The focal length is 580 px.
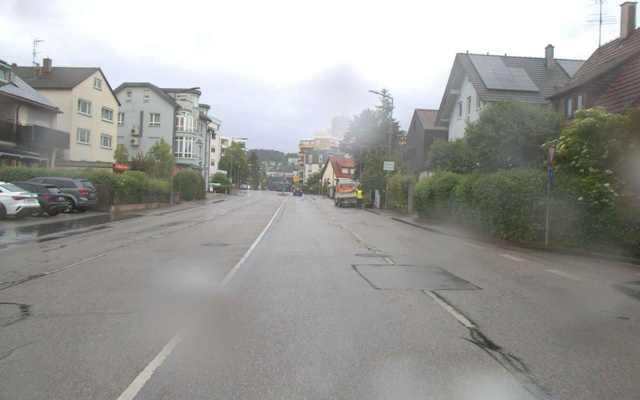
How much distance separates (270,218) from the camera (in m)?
30.1

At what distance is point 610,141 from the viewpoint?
18168mm

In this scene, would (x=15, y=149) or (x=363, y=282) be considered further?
(x=15, y=149)

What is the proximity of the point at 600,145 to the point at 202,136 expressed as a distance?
65.4 meters

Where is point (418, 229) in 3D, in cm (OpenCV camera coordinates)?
(392, 112, 2292)

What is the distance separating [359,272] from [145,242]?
7.94 meters

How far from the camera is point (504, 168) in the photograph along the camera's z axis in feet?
67.5

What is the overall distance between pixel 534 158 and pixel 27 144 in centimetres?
3592

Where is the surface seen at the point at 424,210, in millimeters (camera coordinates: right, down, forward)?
(5628, 551, 30916)

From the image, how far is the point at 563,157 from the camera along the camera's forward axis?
18.1 metres

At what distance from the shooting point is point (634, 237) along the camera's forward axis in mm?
17683

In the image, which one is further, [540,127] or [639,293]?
[540,127]

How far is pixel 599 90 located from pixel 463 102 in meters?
18.2

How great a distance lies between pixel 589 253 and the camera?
58.5 ft

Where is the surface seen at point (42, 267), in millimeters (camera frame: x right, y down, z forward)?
(-5342, 1246, 11257)

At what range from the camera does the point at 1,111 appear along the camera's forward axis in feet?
134

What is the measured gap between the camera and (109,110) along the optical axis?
60.7 metres

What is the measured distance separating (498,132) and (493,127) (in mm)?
538

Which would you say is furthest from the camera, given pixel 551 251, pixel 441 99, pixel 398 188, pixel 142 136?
pixel 142 136

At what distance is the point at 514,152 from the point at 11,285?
17570 millimetres

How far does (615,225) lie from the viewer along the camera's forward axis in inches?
704

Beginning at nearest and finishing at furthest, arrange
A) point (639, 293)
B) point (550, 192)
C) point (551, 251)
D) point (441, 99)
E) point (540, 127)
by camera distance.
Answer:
point (639, 293)
point (551, 251)
point (550, 192)
point (540, 127)
point (441, 99)

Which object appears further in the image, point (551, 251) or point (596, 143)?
point (596, 143)
